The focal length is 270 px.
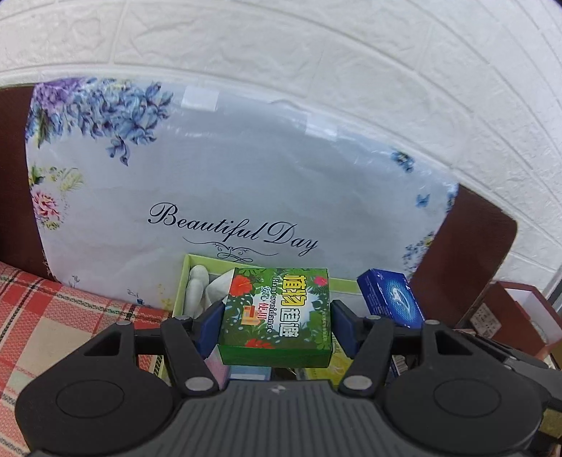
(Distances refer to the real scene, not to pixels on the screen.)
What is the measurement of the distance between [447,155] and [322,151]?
170 millimetres

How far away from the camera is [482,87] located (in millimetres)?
226

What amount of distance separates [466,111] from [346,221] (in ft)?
0.678

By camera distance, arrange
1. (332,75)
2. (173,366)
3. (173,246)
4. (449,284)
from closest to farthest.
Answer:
(173,366) → (332,75) → (173,246) → (449,284)

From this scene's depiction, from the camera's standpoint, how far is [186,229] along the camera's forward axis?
0.839 ft

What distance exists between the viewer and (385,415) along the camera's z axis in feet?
0.151

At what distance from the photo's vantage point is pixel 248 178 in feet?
0.778

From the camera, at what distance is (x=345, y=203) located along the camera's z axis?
0.859 ft

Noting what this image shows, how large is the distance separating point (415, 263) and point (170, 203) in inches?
11.77

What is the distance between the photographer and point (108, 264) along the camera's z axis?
0.873ft

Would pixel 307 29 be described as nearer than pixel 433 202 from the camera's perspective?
Yes

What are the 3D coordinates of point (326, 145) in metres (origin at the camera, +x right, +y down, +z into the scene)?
(0.041, -0.074, 0.231)

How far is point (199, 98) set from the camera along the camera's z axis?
0.651ft

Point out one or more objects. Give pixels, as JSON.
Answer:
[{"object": "brown carton", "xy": [516, 314]}]

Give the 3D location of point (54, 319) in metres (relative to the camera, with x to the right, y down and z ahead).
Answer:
(-0.270, 0.104, 0.220)

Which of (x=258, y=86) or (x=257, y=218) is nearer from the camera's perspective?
(x=258, y=86)

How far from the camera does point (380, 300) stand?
190 millimetres

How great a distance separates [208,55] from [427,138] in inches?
9.54
